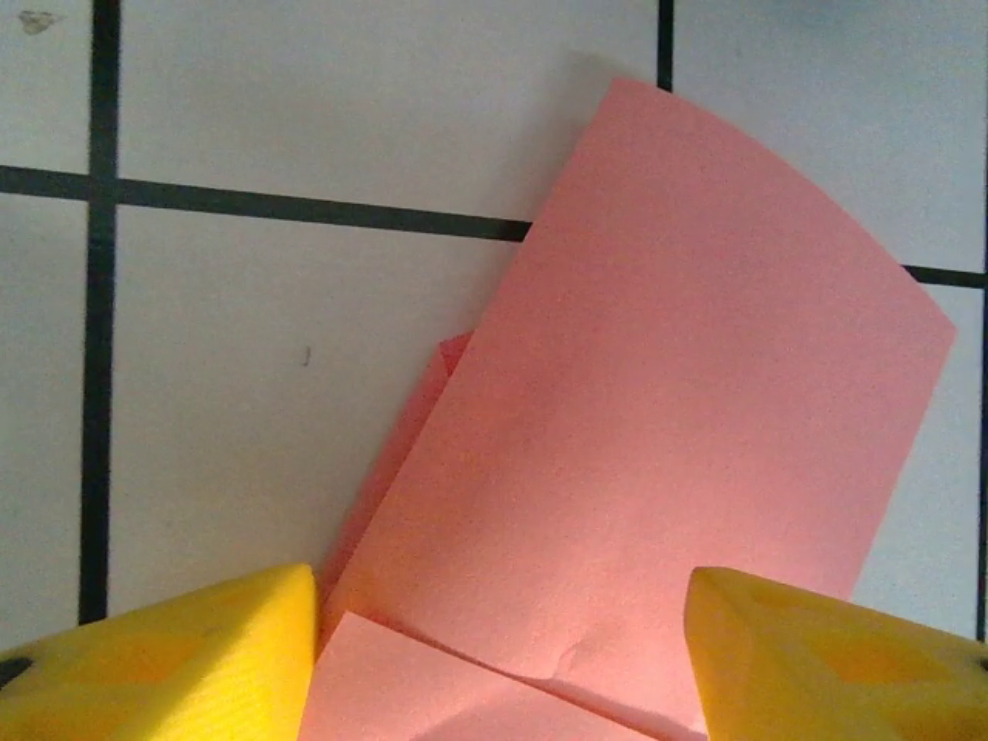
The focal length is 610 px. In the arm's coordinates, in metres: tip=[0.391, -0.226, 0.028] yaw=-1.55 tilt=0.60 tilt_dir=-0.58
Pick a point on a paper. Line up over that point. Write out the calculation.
Paper: pixel (695, 378)
Where the gripper would land: (476, 575)
Error right in the picture ≈ 0.044 m
Error up in the picture ≈ 0.034 m
Picture right, in the arm's axes = (cos(yaw), sin(yaw)) = (cos(-1.55), sin(-1.55)) = (0.021, -1.000)
Picture up, in the arm's axes = (-sin(yaw), cos(yaw)) = (1.000, 0.021)
Move = error right × picture right + error up × picture up = 0.044 × (0.021, -1.000) + 0.034 × (1.000, 0.021) = (0.035, -0.043) m
New position = tip + move = (0.391, -0.226) + (0.035, -0.043) = (0.426, -0.269) m
Distance to move = √(0.035² + (-0.043)²) = 0.055 m
Lined up before moving (within 0.02 m)? 0.055 ≥ 0.02, so no
